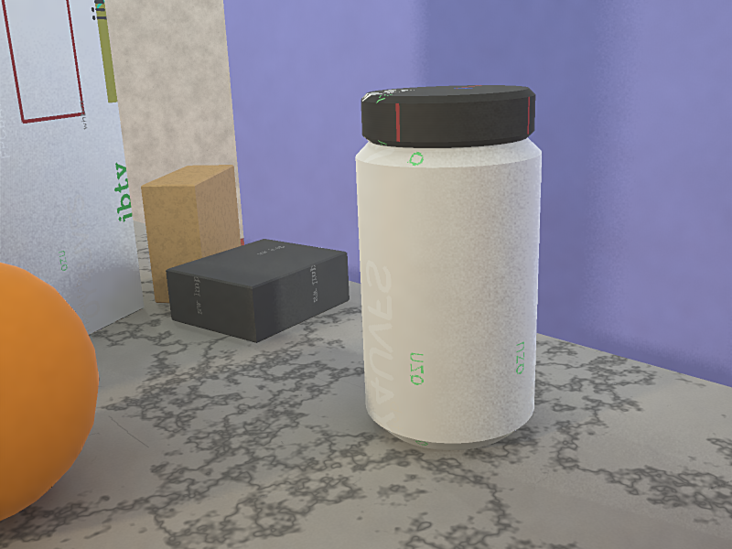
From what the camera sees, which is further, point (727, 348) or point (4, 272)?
point (727, 348)

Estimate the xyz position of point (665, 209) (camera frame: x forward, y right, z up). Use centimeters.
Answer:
(45.8, 18.2, 3.9)

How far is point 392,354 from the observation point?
0.796 feet

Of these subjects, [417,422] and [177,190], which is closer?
[417,422]

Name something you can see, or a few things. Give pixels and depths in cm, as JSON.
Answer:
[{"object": "box", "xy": [188, 219], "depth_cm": 39.3}]

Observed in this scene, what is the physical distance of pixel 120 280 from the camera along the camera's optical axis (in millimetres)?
383

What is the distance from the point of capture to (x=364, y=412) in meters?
0.279

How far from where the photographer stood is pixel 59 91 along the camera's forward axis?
0.337 metres

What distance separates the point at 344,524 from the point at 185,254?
0.726 feet

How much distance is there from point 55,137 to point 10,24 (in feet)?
0.164

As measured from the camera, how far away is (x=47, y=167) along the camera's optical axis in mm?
333

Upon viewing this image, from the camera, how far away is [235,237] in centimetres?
45.4

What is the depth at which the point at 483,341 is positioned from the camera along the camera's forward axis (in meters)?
0.234

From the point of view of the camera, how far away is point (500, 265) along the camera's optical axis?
229 mm

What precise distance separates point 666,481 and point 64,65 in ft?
0.971

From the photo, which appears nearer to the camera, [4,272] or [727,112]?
[4,272]

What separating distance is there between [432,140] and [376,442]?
10.5 centimetres

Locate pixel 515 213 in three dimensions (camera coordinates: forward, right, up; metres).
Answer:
(0.227, 0.045, 0.018)
